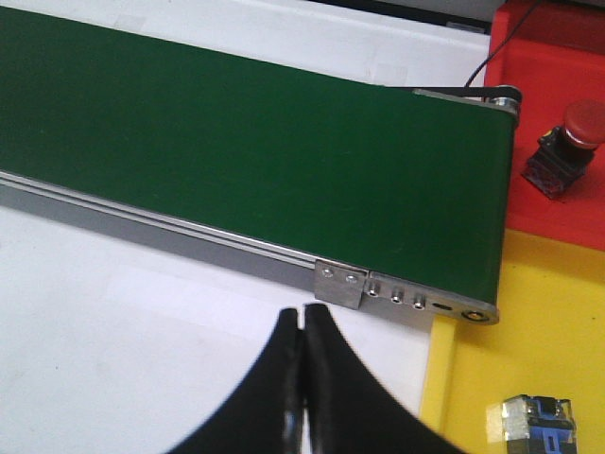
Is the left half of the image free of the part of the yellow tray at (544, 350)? Yes.
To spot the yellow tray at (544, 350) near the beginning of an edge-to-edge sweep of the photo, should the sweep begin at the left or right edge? Right.
